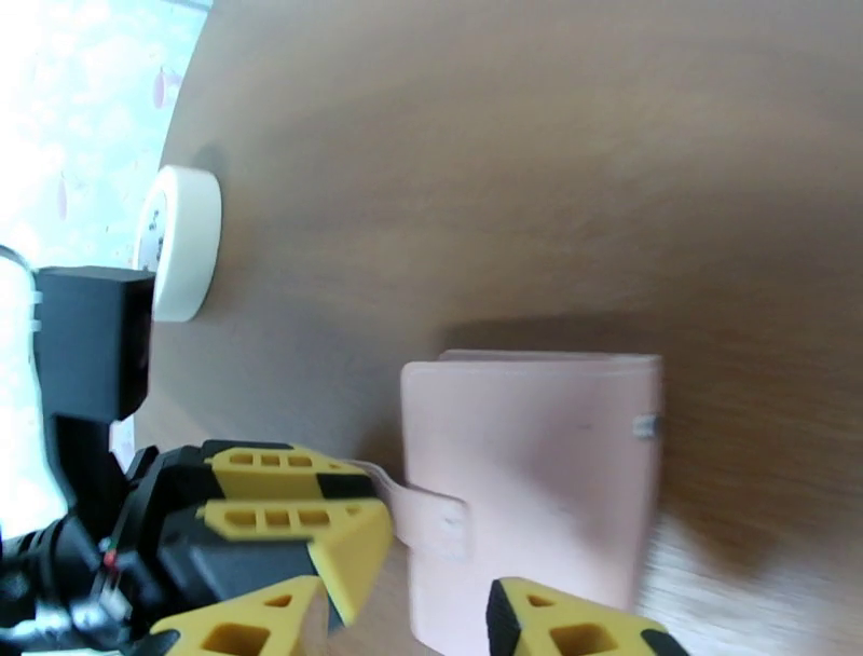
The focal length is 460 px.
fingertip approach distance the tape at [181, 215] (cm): 20.7
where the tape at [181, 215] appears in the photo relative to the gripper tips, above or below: above
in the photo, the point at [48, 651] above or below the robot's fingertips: below
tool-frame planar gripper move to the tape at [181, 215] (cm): 15.8 to the left, then 5.0 up
